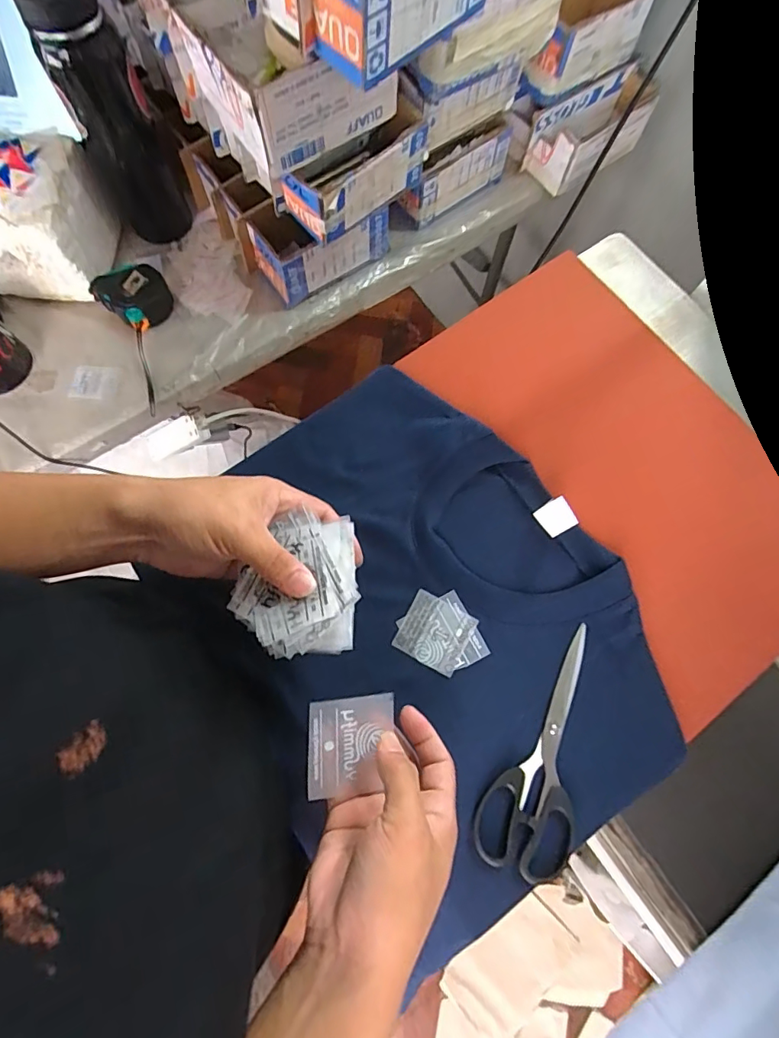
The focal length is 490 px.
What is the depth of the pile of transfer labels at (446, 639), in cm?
38.9
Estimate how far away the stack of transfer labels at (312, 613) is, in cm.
32.2
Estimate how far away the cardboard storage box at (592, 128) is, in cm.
65.5
